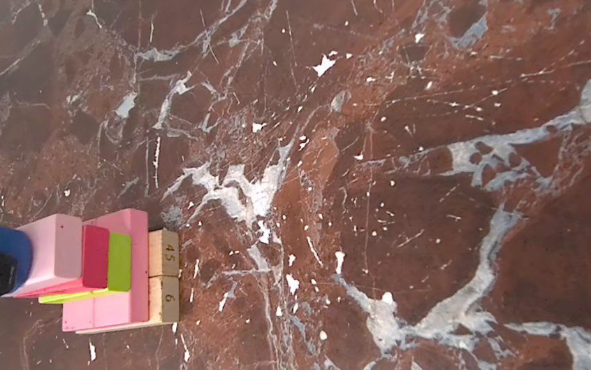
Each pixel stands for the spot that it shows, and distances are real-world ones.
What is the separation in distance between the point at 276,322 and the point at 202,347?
5.1 cm

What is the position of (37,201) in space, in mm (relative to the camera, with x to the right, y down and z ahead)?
(-203, 12, 371)

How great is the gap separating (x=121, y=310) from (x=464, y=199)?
18.7cm

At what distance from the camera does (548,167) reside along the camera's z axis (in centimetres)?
19.4

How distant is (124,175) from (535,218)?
0.254m

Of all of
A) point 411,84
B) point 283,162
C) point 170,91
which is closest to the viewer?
point 411,84

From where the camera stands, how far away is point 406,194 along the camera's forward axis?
0.221 m

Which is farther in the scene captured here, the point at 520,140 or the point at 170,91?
the point at 170,91

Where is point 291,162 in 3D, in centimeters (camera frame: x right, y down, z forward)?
(-0.2, -1.1, 25.8)

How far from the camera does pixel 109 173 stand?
0.333 metres

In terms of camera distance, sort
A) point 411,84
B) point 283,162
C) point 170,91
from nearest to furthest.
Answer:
point 411,84 < point 283,162 < point 170,91

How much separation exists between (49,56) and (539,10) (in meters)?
0.372

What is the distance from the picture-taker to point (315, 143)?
0.828ft

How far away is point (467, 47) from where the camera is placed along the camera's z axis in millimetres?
221

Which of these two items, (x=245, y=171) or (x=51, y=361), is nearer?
(x=245, y=171)

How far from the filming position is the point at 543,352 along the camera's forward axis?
181 mm

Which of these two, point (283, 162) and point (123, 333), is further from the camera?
point (123, 333)

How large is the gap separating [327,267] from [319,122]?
7.3cm

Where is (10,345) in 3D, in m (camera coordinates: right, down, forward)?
(-0.216, 0.113, 0.353)

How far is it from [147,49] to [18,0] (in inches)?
7.99

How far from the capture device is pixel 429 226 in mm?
213

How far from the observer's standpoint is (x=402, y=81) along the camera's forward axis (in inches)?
9.22

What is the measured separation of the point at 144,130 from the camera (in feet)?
1.062
